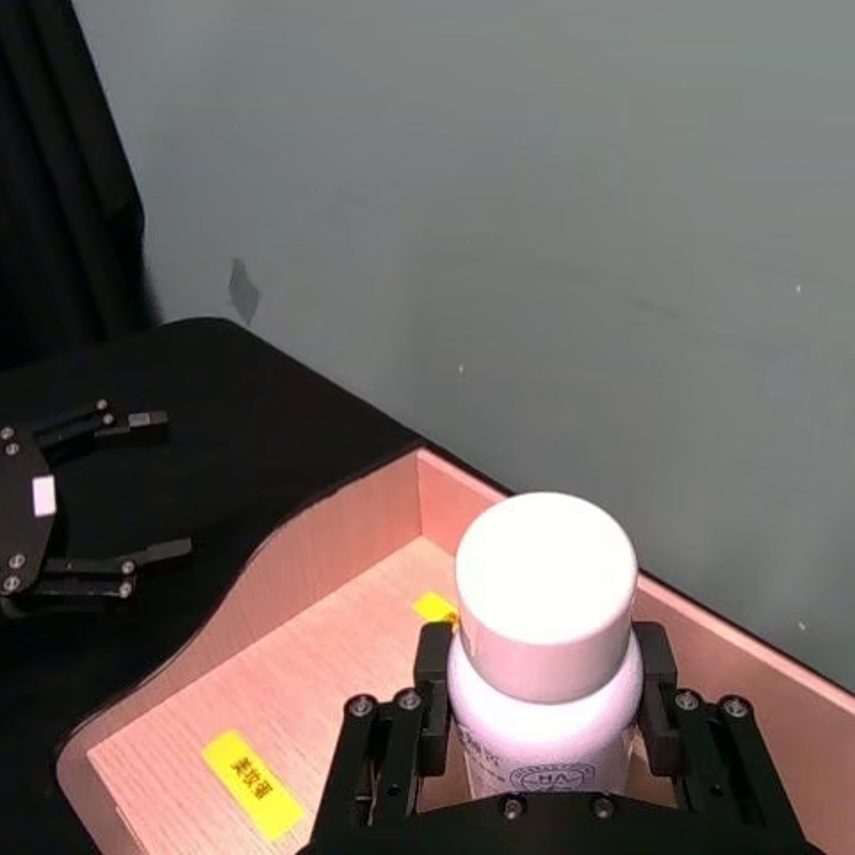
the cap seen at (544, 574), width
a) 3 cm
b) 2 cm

a)

